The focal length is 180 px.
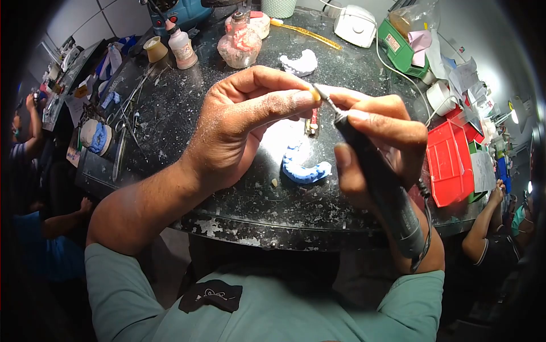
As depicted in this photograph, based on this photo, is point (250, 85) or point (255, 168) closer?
point (250, 85)

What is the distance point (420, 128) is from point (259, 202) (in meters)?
0.200

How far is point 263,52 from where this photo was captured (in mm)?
292

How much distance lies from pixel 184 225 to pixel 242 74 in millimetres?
205

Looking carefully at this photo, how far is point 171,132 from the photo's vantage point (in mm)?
235

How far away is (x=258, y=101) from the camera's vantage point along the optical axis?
0.390ft

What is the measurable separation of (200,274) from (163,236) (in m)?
0.720

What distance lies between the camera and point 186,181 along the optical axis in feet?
0.463

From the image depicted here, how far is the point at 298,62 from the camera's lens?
268 mm

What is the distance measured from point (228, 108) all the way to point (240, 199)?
0.136 meters

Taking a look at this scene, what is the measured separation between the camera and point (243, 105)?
0.121m

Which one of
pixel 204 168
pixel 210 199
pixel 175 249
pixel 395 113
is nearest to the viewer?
pixel 395 113

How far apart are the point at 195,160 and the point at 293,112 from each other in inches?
3.49

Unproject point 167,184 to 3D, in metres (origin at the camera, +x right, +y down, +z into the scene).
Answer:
(-0.104, 0.016, 0.140)

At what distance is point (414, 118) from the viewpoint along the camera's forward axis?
1.013ft

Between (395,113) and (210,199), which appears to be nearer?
(395,113)

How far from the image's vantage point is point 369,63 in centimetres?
32.6

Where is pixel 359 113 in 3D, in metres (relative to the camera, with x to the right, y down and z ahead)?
(0.053, -0.034, 0.101)

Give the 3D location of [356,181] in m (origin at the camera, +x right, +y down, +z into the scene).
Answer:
(0.053, 0.010, 0.110)

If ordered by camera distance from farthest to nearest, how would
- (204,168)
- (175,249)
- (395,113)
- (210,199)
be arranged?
1. (175,249)
2. (210,199)
3. (204,168)
4. (395,113)

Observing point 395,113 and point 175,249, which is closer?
point 395,113

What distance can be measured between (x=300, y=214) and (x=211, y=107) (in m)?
0.175

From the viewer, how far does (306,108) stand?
124 mm
